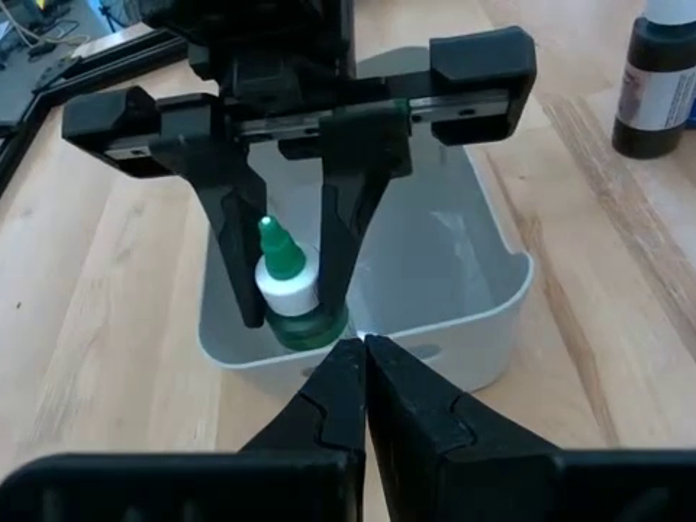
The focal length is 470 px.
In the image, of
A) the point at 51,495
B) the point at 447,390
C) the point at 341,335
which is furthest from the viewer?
the point at 341,335

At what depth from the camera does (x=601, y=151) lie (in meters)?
0.306

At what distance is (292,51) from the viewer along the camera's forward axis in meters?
0.169

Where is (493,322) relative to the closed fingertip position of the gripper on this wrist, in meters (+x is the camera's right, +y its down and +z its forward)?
(0.052, 0.003, 0.071)

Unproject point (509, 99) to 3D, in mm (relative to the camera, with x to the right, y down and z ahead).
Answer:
(55, -55, 164)

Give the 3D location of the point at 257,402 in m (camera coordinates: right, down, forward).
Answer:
(-0.051, 0.080, 0.261)

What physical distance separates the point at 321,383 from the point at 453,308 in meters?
0.196

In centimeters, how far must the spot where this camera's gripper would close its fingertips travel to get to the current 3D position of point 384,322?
16.1

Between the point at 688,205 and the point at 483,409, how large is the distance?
0.855ft

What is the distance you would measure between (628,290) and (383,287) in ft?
0.415

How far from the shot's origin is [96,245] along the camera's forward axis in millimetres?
393

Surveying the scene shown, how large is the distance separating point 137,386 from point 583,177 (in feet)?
1.011

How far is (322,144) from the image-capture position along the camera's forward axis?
167 millimetres

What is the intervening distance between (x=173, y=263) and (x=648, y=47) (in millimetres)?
322

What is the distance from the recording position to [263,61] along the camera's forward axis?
0.168m

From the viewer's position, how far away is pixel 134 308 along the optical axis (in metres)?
0.334

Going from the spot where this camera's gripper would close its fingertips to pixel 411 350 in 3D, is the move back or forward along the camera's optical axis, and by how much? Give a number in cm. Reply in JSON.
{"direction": "forward", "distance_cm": 7.3}

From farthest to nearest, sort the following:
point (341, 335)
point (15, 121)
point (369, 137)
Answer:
1. point (15, 121)
2. point (341, 335)
3. point (369, 137)

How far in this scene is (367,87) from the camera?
173 mm

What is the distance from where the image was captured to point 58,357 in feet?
1.062

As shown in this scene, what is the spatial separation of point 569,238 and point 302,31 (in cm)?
19.0

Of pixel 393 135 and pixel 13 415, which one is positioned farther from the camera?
pixel 13 415

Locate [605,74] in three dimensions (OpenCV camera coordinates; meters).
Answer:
(0.183, -0.133, 0.348)

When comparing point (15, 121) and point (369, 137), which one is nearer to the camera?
point (369, 137)

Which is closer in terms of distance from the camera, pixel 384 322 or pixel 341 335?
pixel 341 335

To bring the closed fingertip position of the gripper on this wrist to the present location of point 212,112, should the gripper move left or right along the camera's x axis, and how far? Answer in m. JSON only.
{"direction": "left", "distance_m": 0.054}

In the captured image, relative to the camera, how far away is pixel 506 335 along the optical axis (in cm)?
19.8
